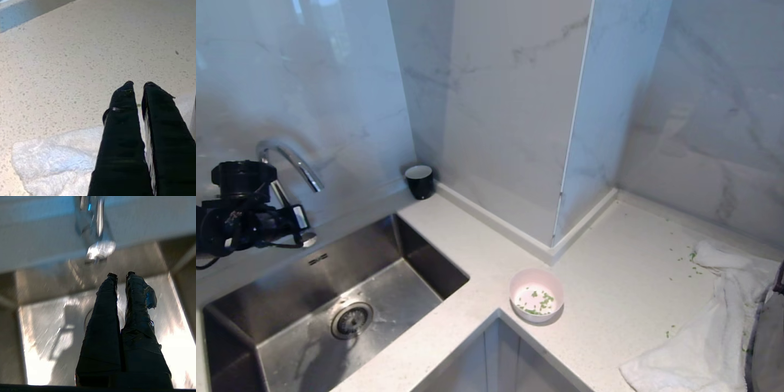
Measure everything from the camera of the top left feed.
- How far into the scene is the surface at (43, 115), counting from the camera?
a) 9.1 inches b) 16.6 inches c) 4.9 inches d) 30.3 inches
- b
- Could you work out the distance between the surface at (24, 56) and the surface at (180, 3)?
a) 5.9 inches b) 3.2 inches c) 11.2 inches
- c
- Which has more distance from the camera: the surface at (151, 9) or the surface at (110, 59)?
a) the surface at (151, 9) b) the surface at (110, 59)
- a
